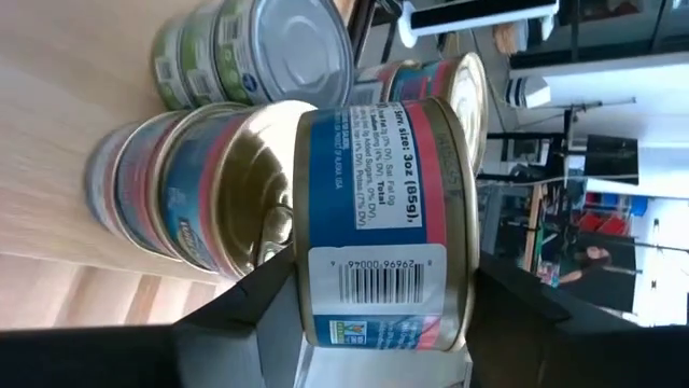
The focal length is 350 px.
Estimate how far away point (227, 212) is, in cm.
13.5
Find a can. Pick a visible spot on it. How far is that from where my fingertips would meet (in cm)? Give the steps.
Where the fingertips would meet: pixel (386, 255), depth ≈ 10.9 cm
Can: pixel (385, 238), depth ≈ 8.2 cm
Ahead = object depth - fingertip depth = 8.2 - 10.9 = -2.7 cm
Right of the fingertips ≈ -0.3 cm
Down from the fingertips ≈ -0.8 cm
Straight-line distance = √(ahead² + right² + down²) = √((-2.7)² + (-0.3)² + (-0.8)²) = 2.8 cm
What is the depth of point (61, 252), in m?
0.190
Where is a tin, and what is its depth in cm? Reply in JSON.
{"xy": [166, 66], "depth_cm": 20.9}
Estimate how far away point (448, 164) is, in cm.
8.5
